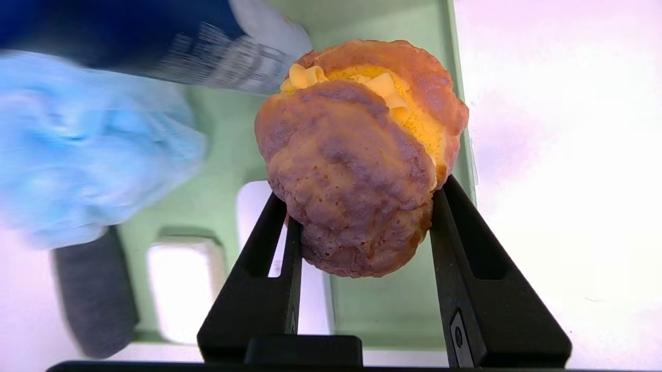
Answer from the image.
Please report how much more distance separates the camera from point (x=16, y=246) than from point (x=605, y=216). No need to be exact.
~15 centimeters.

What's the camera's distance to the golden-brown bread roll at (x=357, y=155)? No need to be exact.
~10 centimeters.

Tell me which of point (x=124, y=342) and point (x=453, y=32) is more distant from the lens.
Point (x=124, y=342).

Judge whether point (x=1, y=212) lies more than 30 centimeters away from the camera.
No.

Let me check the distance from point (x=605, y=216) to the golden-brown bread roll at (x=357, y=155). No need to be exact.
~19 centimeters.

